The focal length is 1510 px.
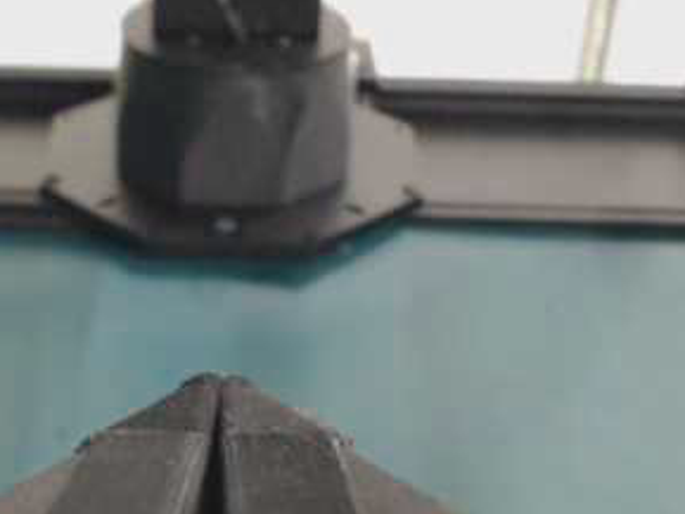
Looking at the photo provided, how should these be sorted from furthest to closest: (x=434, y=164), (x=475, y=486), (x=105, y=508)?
1. (x=434, y=164)
2. (x=475, y=486)
3. (x=105, y=508)

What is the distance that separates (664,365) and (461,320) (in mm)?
97

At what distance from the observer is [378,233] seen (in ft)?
2.636

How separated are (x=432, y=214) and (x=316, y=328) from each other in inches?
5.09

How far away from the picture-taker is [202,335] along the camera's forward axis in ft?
2.309

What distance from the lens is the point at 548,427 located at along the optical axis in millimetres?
647

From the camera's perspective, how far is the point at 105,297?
2.404 feet

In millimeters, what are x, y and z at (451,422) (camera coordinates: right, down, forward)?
(47, 71, 647)

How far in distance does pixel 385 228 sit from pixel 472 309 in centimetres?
9.0

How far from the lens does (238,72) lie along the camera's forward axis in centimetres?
73.2

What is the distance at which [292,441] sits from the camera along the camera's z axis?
0.454 feet

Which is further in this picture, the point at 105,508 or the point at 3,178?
the point at 3,178

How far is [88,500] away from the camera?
5.04 inches

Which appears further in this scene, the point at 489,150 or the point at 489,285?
the point at 489,150

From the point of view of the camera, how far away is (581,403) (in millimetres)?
665

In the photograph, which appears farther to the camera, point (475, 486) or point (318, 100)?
point (318, 100)

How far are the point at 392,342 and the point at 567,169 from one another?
0.226 m

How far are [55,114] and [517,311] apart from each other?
1.106ft

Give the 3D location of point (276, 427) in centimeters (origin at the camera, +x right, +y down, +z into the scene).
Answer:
(-0.6, 1.6, 14.4)

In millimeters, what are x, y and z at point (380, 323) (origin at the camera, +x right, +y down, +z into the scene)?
(18, 32, 722)

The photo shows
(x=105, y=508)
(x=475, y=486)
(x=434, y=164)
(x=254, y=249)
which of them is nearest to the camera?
(x=105, y=508)

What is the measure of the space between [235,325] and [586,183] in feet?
0.834

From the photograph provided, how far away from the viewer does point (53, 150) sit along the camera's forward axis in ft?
2.735
